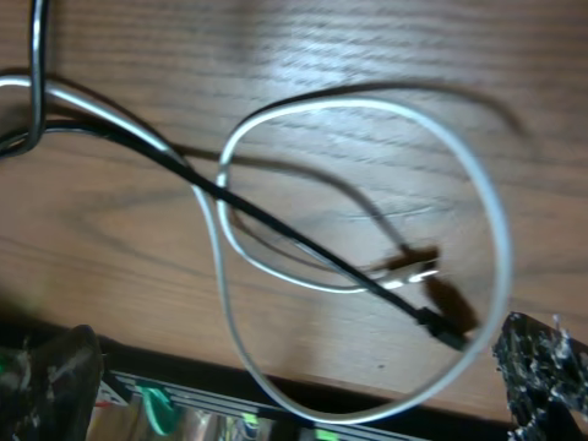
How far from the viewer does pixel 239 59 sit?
0.12 meters

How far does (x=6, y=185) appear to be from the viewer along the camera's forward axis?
19.0cm

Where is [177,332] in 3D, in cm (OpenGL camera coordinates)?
(-8.3, -7.9, -28.0)

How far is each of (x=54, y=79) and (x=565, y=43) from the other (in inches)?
6.01

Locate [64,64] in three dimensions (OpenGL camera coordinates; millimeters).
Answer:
(-76, 52, -129)

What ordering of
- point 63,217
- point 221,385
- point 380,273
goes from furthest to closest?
point 221,385 → point 63,217 → point 380,273

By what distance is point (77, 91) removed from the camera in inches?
5.37

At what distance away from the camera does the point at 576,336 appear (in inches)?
7.06

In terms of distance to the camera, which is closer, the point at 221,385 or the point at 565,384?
the point at 565,384

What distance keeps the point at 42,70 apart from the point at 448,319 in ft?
0.63

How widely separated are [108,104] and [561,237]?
0.17 meters

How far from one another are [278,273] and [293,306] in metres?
0.04

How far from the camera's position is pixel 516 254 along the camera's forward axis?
5.89 inches

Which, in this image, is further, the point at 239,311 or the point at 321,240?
the point at 239,311

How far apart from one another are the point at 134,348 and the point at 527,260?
295mm

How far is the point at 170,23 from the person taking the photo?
0.11 metres

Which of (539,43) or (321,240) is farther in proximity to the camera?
(321,240)

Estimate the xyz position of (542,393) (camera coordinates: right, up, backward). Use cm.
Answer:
(4.8, -3.4, -7.7)

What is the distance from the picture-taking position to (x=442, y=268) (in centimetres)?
16.5

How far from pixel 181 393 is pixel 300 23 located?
0.31 meters

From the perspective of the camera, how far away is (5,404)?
6.3 centimetres

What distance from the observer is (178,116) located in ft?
0.45

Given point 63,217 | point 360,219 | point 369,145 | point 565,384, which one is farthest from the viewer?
point 63,217
